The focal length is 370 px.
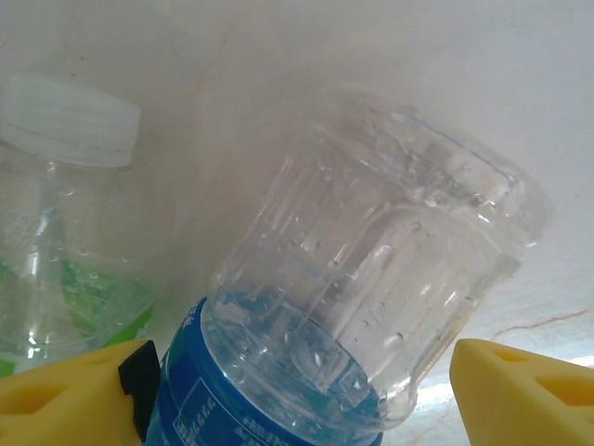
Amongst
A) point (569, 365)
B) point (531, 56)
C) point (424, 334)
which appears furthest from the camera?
point (424, 334)

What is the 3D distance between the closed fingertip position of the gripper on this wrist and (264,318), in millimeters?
14

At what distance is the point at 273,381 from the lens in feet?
0.282

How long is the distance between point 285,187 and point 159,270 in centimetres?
5.8

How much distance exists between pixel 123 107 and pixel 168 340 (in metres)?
0.089

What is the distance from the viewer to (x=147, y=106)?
0.128m

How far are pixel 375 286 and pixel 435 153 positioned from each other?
5.1 cm

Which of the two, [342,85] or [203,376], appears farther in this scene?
[342,85]

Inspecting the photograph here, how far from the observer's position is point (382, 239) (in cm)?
13.0

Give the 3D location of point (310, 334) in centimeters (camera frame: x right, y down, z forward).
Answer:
(0.3, 2.9, 9.6)

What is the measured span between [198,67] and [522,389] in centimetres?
12.6

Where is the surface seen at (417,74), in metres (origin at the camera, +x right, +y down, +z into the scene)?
(0.040, -0.049, 0.120)

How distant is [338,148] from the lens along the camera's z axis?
0.414 feet

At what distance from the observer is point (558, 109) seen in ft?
0.391

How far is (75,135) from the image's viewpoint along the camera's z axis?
9.0 centimetres

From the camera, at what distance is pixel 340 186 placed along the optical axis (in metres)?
0.128

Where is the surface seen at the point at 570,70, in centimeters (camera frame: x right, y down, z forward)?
(8.8, -4.9, 11.7)

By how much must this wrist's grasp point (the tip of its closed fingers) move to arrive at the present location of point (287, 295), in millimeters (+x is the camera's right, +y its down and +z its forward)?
(-5, -8, 40)

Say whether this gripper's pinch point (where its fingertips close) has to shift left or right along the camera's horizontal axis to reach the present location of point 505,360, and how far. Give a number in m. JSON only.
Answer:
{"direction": "right", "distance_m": 0.043}

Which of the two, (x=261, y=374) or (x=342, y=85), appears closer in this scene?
(x=261, y=374)

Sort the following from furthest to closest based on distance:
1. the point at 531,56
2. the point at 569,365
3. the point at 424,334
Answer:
the point at 424,334, the point at 531,56, the point at 569,365

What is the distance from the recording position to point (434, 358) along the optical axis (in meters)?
0.139

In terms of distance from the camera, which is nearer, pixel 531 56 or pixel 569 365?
pixel 569 365

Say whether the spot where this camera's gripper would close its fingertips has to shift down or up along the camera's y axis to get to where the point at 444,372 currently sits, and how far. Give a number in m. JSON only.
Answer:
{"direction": "down", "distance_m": 0.023}

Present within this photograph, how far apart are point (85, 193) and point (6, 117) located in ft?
0.156

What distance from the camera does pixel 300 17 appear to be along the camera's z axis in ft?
0.390

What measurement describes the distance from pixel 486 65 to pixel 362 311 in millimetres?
94
